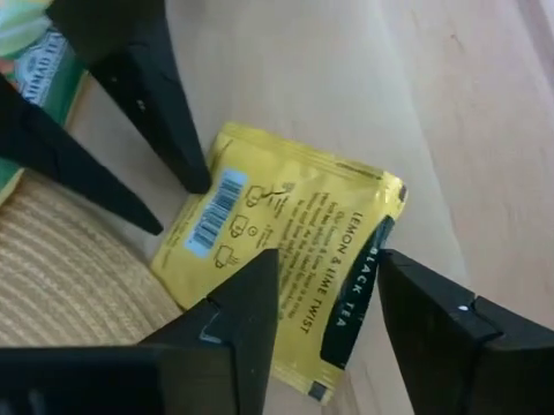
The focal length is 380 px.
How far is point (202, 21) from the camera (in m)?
0.15
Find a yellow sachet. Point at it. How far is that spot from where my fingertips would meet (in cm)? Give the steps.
Where the fingertips would meet: pixel (335, 271), depth: about 10.9 cm
Yellow sachet: pixel (298, 201), depth: about 12.2 cm
Ahead = object depth - fingertip depth = 12.2 - 10.9 = 1.3 cm
Right of the fingertips: about -1.1 cm
Down from the fingertips: about -2.0 cm
Total distance = sqrt(ahead^2 + right^2 + down^2) = sqrt(1.3^2 + (-1.1)^2 + (-2.0)^2) = 2.6 cm
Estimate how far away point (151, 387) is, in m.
0.03
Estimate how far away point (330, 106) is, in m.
0.13
